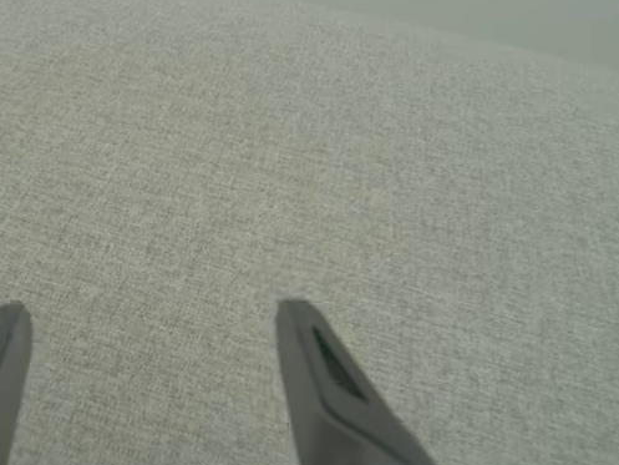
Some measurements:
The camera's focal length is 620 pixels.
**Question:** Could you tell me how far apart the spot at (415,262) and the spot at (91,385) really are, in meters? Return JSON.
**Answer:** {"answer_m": 0.112}

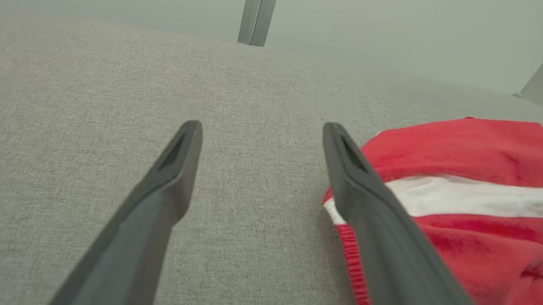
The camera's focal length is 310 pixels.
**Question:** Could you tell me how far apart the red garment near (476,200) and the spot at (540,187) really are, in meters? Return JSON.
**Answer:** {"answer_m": 0.072}

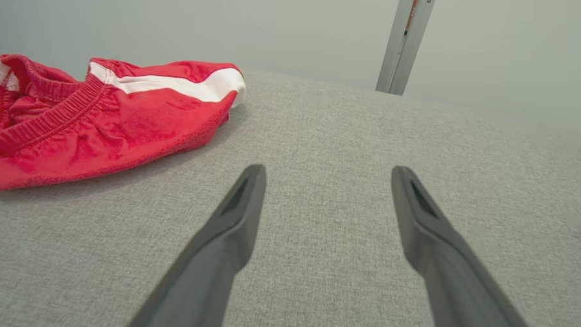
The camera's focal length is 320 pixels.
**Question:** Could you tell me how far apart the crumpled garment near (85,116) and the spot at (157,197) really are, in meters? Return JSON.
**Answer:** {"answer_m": 0.100}

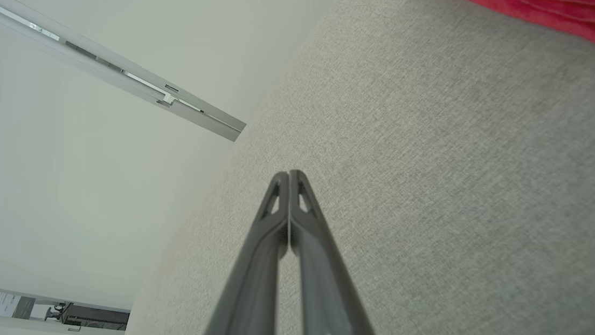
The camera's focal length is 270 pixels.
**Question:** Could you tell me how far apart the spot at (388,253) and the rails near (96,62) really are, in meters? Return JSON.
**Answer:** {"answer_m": 0.776}

